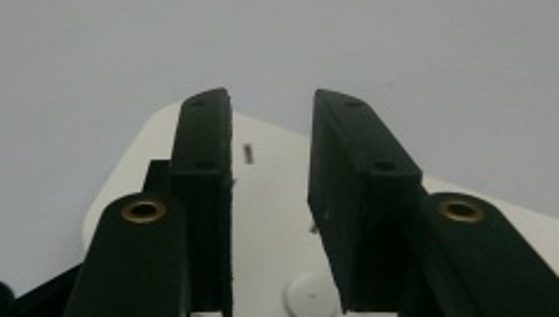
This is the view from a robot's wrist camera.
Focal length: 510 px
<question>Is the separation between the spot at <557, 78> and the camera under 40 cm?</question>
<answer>yep</answer>
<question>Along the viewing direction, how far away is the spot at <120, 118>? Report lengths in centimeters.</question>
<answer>It's roughly 21.2 cm from the lens.</answer>
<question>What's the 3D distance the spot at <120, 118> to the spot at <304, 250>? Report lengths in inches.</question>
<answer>About 4.2 in apart.</answer>
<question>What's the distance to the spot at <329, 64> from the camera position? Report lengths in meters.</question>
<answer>Around 0.231 m.</answer>
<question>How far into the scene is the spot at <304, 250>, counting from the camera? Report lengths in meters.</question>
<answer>Maybe 0.149 m.</answer>
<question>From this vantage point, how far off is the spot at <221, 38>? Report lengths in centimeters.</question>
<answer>Depth: 23.9 cm.</answer>
